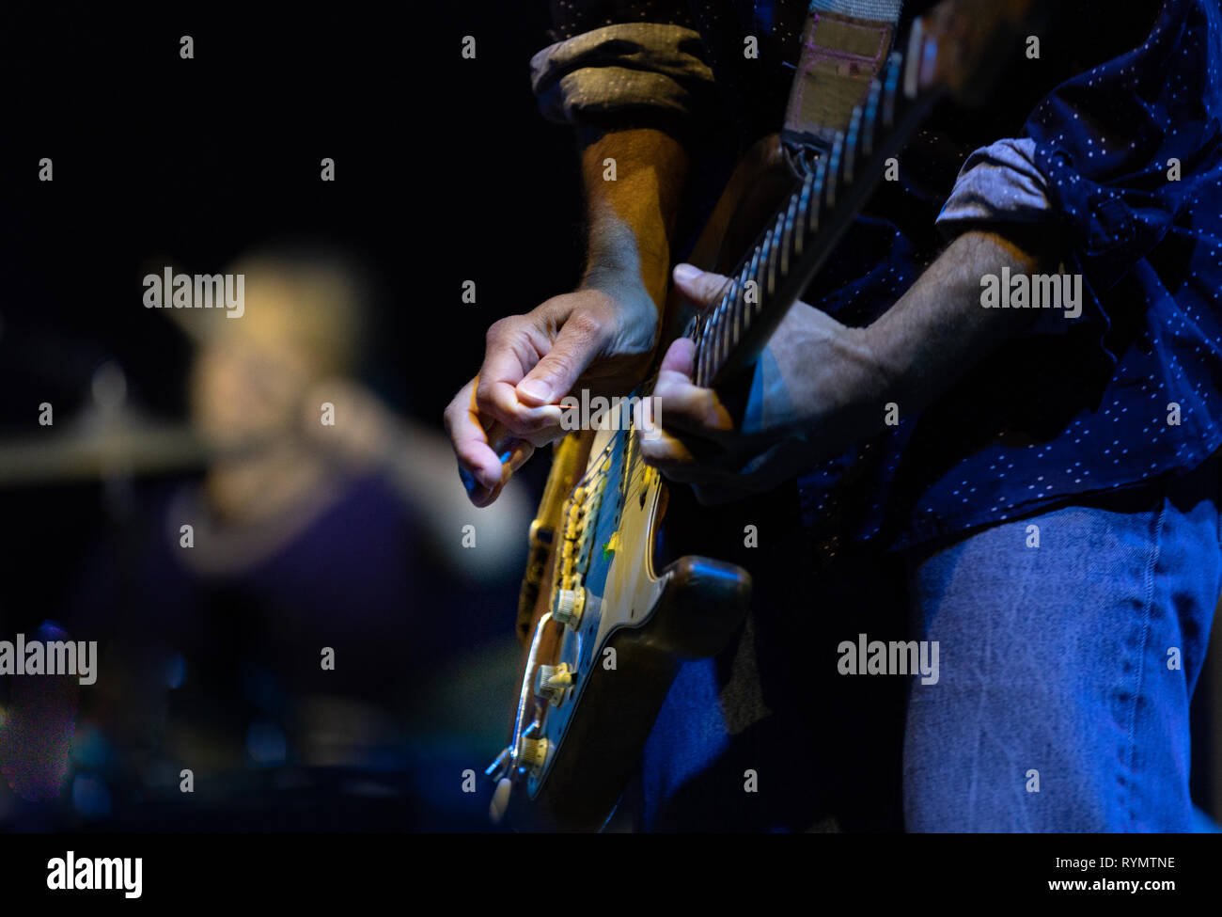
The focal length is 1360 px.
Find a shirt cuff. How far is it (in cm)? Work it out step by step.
Pixel: (623, 73)
Endpoints: (530, 81), (709, 69)
Apparent size = √((709 - 530)² + (81 - 69)²) = 179 px
Actual size ≈ 12.1 cm
Distance from the camera = focal length · actual size / apparent size = 1360 · 12.1 / 179 = 91.9 cm
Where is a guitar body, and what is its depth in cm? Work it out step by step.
Pixel: (626, 585)
Endpoints: (553, 830), (762, 139)
Apparent size = √((762 - 553)² + (830 - 139)²) = 722 px
Actual size ≈ 41.3 cm
Distance from the camera = focal length · actual size / apparent size = 1360 · 41.3 / 722 = 77.8 cm
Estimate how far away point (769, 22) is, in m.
0.772
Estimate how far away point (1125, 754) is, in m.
0.609
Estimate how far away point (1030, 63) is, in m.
0.675
